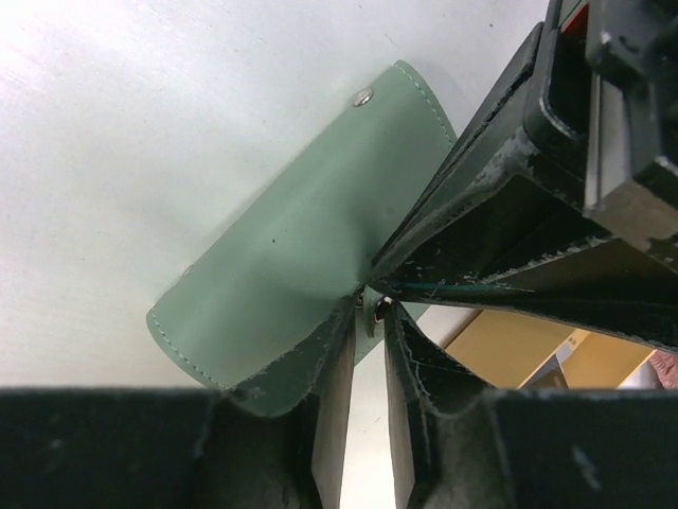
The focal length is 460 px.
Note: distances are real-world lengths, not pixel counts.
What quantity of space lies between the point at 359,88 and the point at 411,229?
0.050 m

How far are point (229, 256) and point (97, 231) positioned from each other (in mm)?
34

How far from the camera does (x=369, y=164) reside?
0.135 m

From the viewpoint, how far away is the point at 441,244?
0.360 feet

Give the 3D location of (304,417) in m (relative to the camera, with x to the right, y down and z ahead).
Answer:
(-0.005, 0.022, 0.062)

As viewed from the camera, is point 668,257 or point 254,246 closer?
point 668,257

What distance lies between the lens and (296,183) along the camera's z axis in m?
0.133

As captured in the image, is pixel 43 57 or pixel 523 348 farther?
pixel 523 348

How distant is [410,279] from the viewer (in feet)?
0.417

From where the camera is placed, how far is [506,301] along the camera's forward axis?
0.116 metres

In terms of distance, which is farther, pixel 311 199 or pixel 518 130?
pixel 311 199

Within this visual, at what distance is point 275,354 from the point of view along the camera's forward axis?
142mm

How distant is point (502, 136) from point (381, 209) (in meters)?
0.067

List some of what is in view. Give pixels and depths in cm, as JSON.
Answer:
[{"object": "green cover", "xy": [287, 260], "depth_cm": 13.2}]

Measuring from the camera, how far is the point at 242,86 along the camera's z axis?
0.121m

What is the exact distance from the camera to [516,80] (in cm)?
9.0

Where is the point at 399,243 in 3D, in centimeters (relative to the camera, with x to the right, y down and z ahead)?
(1.6, -0.3, 11.6)

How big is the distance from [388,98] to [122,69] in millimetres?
69
